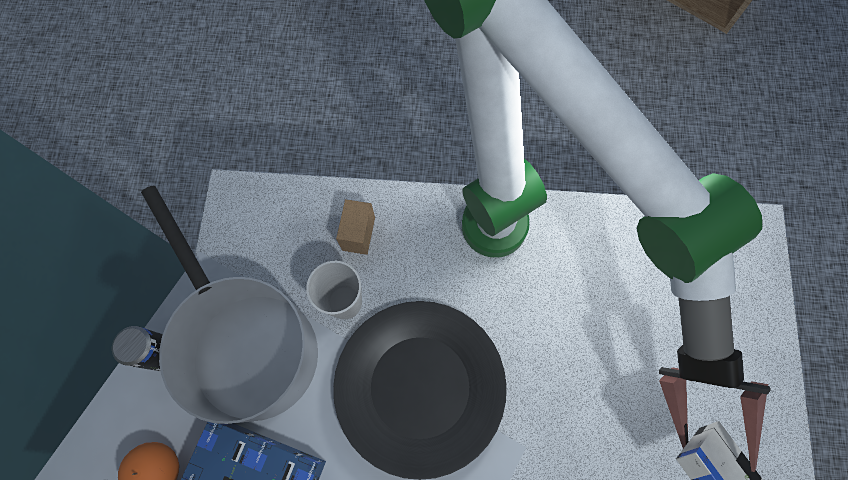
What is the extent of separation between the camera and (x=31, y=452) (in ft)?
3.494

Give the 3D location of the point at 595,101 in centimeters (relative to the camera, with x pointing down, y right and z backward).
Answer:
(-13.1, 16.2, -55.0)

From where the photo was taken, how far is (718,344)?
621 millimetres

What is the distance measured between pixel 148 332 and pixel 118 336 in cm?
3.8

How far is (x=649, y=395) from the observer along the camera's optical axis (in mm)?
886

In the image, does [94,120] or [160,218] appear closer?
[160,218]

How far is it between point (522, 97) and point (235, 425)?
4.936 feet

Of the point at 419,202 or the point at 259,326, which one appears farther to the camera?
the point at 419,202

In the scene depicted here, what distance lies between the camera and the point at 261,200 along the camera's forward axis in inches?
38.93

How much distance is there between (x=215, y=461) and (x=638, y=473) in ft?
1.990

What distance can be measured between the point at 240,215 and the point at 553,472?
64.3 centimetres

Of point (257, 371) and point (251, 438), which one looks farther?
point (257, 371)

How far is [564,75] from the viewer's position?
1.782 ft

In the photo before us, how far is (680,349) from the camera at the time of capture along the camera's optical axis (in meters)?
0.667

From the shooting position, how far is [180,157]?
1951mm

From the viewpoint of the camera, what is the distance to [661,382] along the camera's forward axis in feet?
2.235

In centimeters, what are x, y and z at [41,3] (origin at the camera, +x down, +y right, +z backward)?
(-87.2, -141.0, -214.4)
